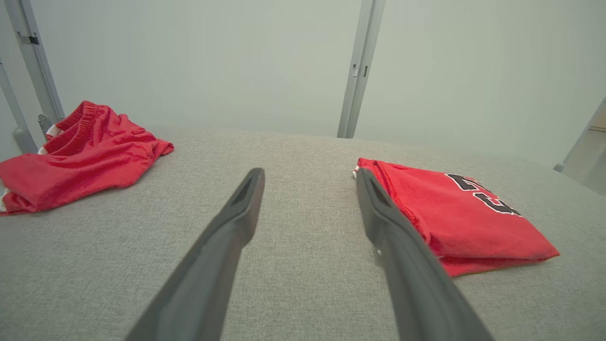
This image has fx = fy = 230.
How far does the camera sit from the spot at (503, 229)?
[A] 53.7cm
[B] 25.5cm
[B]
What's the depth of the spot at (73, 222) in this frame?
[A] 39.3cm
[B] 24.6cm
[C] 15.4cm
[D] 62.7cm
[B]
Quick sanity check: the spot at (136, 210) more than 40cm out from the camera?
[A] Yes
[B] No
[B]
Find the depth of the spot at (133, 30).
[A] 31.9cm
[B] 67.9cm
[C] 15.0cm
[B]
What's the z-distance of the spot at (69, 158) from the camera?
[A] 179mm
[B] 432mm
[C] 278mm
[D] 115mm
[C]
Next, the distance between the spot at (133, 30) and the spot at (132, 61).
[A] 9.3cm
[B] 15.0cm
[A]
